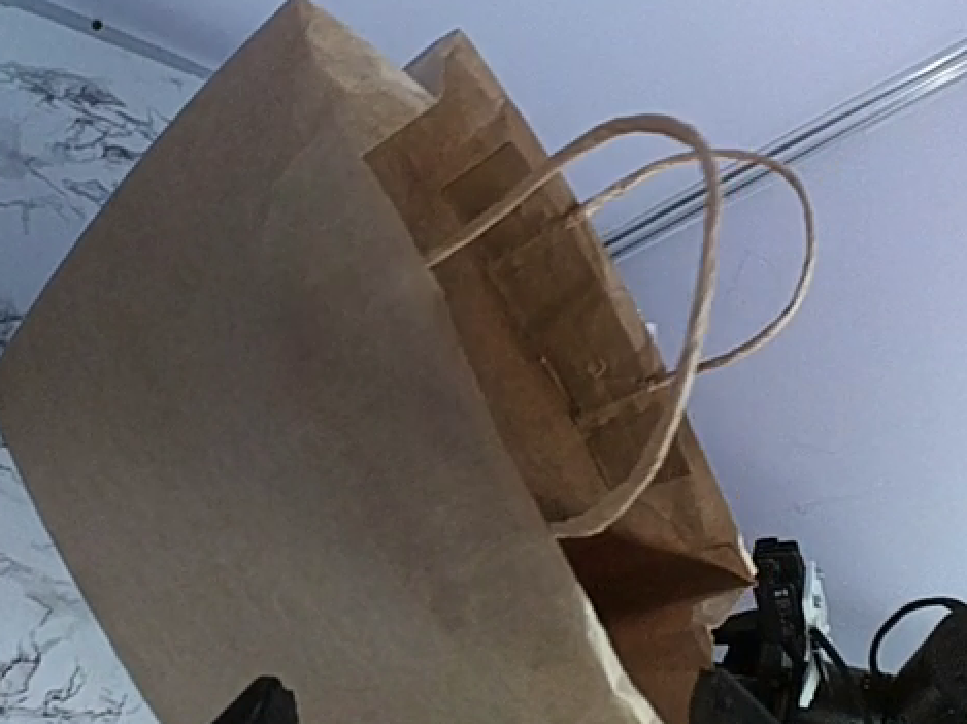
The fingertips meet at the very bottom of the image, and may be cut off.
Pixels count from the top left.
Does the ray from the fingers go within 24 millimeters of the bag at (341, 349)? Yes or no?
no
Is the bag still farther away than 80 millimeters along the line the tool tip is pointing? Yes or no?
yes
